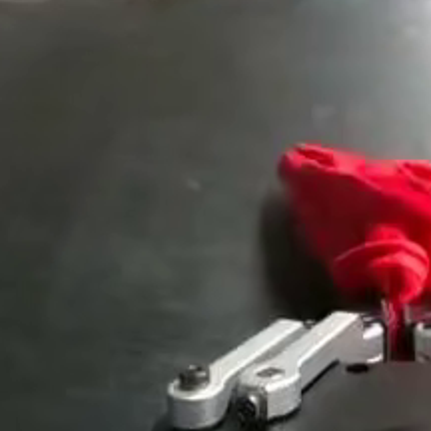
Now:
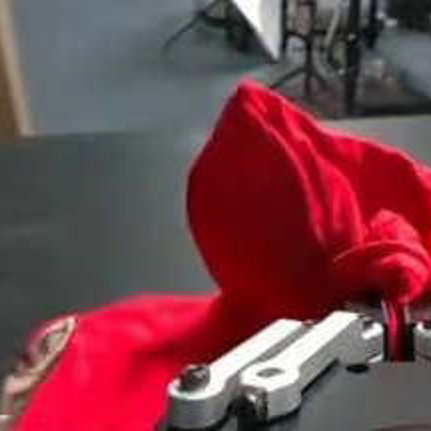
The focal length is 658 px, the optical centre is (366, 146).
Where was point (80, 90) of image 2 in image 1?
hidden
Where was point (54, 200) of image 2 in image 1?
[391, 40]
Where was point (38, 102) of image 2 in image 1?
hidden
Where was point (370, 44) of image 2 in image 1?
out of view
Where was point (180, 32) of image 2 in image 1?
out of view
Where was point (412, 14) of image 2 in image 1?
out of view
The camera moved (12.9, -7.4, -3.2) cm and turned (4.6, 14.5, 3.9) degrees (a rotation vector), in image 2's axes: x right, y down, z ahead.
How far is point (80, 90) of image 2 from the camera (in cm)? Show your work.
In image 1: hidden, so can't triangulate
Estimated depth: about 275.8 cm
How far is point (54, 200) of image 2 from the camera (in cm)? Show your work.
In image 1: (391, 40)
Lens distortion: small
Corrected for the turn = (391, 40) rotated by (-4.6, -14.5, -3.9) degrees = (217, 96)
Shift in x = 217 - 54 = 163 px
Pixels from centre = 217 - 366 = -149 px
Depth = (focal length * move right - pixels from centre * move ahead) / shift = (658 * 12.9 - (-149) * (-3.2)) / 163 = (8488.2 - 476.8) / 163 = 8011.4 / 163 = 49.1 cm
